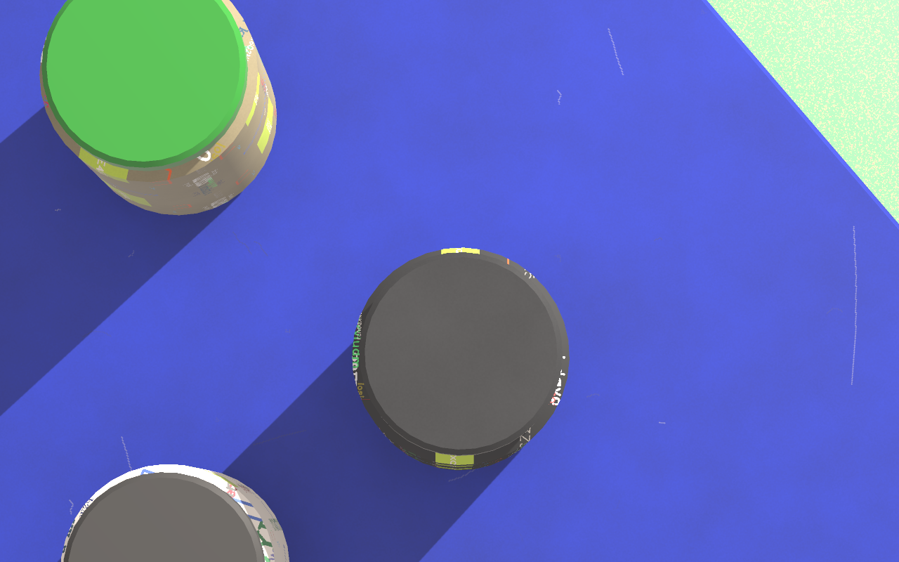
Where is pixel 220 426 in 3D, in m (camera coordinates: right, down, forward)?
(-0.093, 0.059, 1.248)

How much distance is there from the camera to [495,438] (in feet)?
3.599

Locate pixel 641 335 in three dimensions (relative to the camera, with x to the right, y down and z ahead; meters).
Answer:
(0.078, 0.022, 1.250)

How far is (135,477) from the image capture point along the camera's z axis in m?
1.121

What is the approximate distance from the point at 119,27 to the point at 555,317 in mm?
188

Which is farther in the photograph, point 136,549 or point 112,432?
point 112,432

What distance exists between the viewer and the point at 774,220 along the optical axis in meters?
1.254

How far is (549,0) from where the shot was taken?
1.261 metres

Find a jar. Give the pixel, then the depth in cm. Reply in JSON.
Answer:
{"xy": [460, 357], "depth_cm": 109.9}

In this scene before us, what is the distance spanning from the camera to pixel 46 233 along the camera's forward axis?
4.113 feet

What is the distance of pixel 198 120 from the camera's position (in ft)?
3.631

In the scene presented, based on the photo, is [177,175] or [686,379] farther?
[686,379]

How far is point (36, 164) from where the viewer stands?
4.120 feet

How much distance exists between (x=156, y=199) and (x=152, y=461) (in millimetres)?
120

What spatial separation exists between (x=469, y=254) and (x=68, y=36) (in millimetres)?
164

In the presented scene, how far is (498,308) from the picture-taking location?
110.0 centimetres

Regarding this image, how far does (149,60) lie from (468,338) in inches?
5.99
